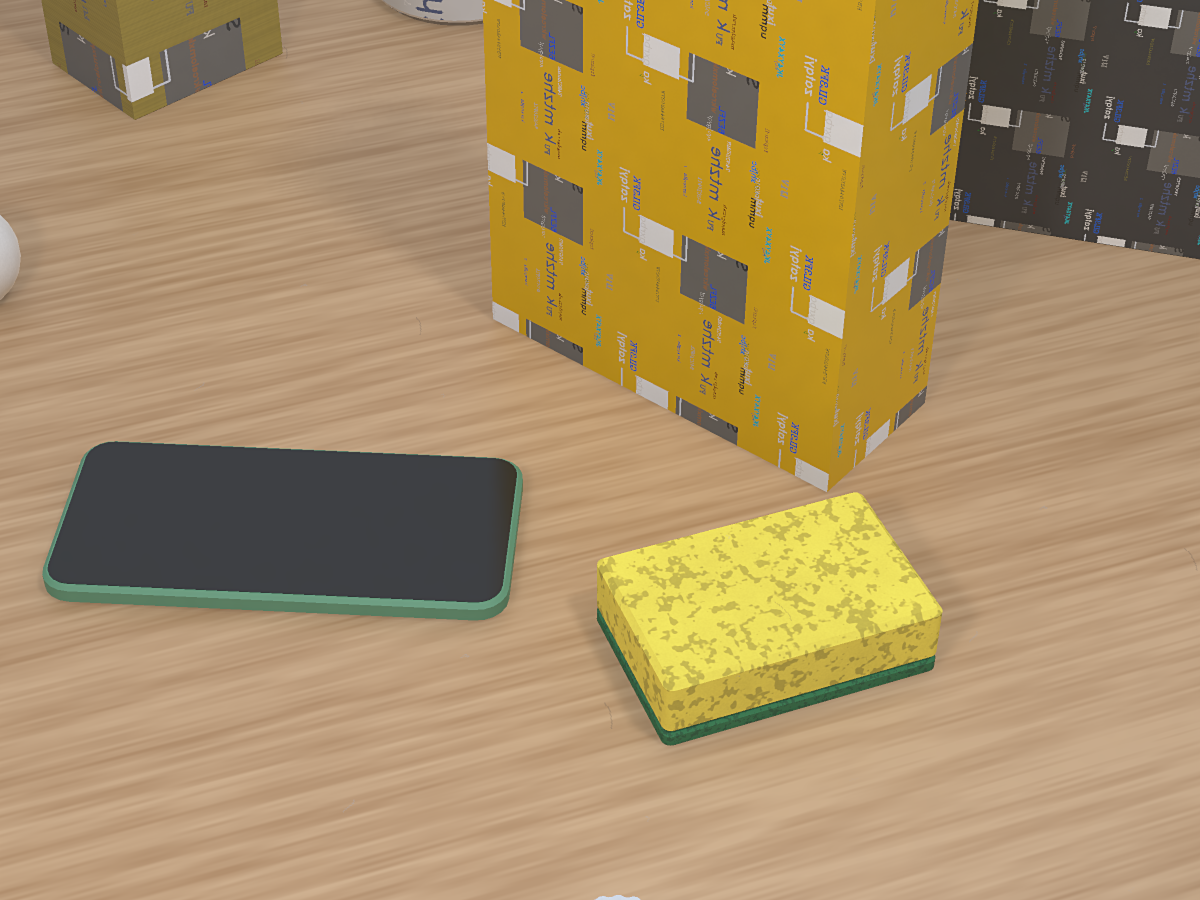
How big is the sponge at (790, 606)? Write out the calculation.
True size ≈ 10.1 cm
Opposite edges: (617, 657), (915, 571)
Size in the image = √((915 − 617)² + (657 − 571)²) = 310 px
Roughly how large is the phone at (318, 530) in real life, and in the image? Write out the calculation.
True size ≈ 15.8 cm
Opposite edges: (60, 519), (516, 540)
Size in the image = √((516 − 60)² + (540 − 519)²) = 456 px
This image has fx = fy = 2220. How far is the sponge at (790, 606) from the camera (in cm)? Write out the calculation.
Distance = focal length × true size ÷ size in the image = 2220 × 10.1 ÷ 310 = 72.3 cm
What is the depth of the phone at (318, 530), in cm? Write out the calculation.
Distance = focal length × true size ÷ size in the image = 2220 × 15.8 ÷ 456 = 76.9 cm
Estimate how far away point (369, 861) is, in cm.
66.9
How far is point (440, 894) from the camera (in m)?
0.660
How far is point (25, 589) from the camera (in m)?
0.755
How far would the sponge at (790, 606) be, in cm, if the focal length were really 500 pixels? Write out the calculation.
Distance = focal length × true size ÷ size in the image = 500 × 10.1 ÷ 310 = 16.3 cm
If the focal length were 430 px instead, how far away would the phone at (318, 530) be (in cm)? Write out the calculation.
Distance = focal length × true size ÷ size in the image = 430 × 15.8 ÷ 456 = 14.9 cm
